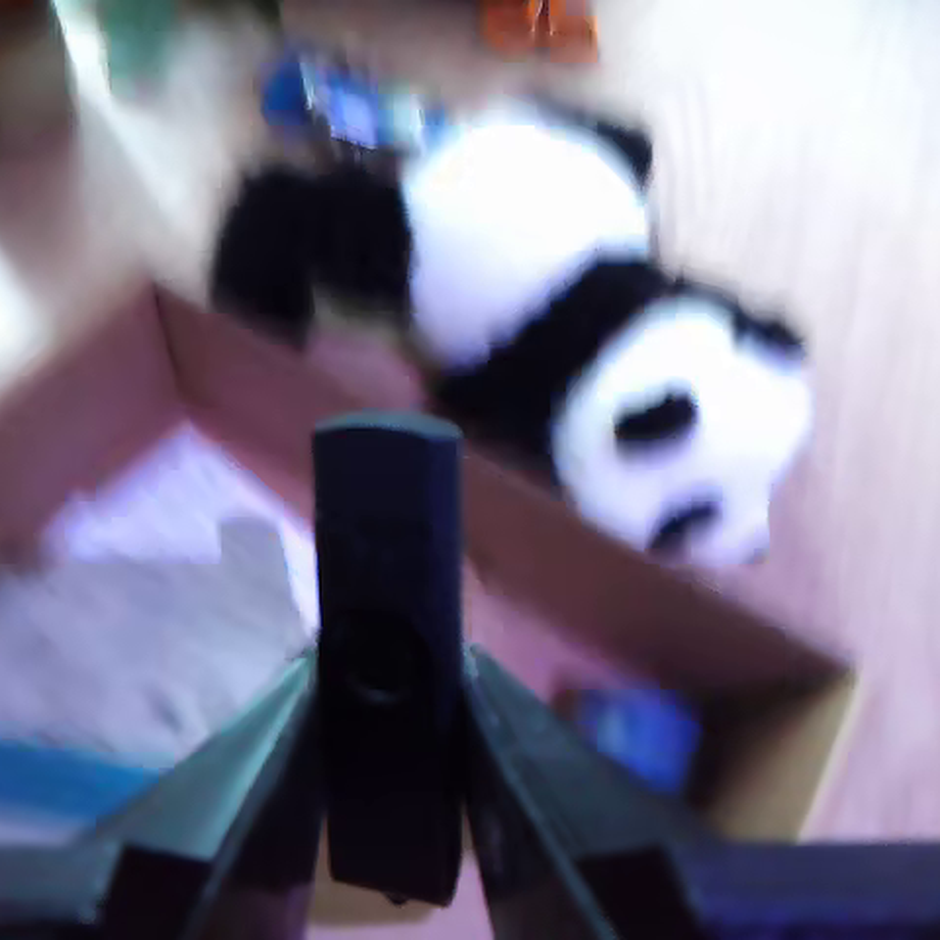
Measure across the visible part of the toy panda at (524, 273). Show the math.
Actual size ≈ 15.6 cm
Edge pixels: (341, 166), (804, 437)
Apparent size = sqrt((804 - 341)^2 + (437 - 166)^2) = 536 px
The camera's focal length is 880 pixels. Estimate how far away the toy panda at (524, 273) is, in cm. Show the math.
Distance = focal length * actual size / apparent size = 880 * 15.6 / 536 = 25.6 cm
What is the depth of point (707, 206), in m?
0.35
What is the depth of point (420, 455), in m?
0.10
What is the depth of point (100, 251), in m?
0.33
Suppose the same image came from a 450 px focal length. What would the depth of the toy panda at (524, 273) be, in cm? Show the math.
Distance = focal length * actual size / apparent size = 450 * 15.6 / 536 = 13.1 cm
